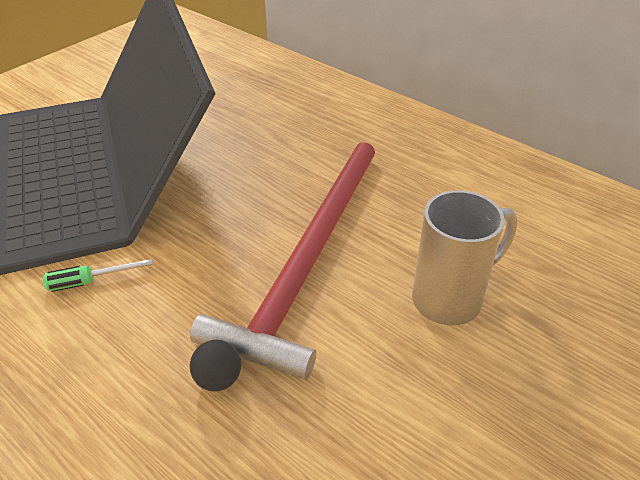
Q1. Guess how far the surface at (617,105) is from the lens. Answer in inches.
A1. The camera is 36.8 inches from the surface at (617,105).

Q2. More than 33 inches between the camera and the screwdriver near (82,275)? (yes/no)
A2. No.

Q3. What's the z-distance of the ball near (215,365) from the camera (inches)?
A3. The camera is 19.7 inches from the ball near (215,365).

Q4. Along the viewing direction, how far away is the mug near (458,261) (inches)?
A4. It's roughly 20.6 inches from the lens.

